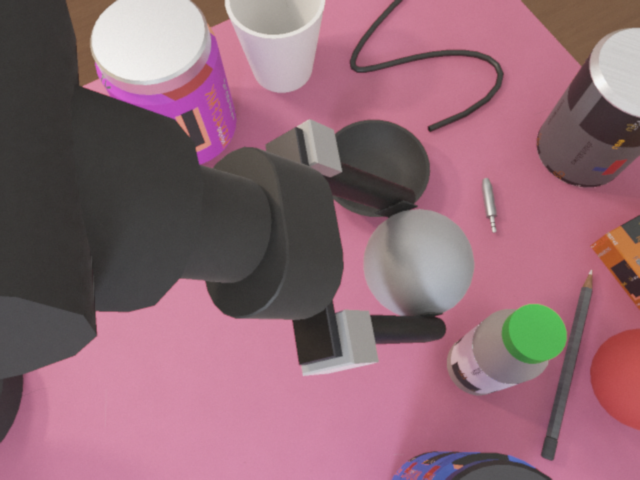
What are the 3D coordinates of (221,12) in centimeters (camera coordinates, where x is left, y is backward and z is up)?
(23.2, -129.9, 53.5)

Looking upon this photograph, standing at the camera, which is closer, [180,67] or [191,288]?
[180,67]

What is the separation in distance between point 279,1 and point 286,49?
0.225 ft

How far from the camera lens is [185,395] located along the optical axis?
0.40m

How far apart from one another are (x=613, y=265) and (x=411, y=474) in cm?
23.3

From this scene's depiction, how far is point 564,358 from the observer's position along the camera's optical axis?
405mm

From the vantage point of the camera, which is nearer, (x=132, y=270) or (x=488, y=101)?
(x=132, y=270)

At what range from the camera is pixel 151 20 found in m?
0.38

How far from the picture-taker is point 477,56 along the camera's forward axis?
0.50 m

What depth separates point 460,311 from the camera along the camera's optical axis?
0.42 metres

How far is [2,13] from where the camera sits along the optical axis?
0.414 ft

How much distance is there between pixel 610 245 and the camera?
416 millimetres

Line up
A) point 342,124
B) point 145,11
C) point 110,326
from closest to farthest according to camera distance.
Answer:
point 145,11, point 110,326, point 342,124

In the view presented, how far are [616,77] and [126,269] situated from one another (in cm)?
34.6

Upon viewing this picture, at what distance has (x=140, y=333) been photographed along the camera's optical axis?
16.45 inches

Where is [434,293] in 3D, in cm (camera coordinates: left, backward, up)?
(-6.4, -31.0, -3.0)

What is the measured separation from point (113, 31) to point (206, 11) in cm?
101.5
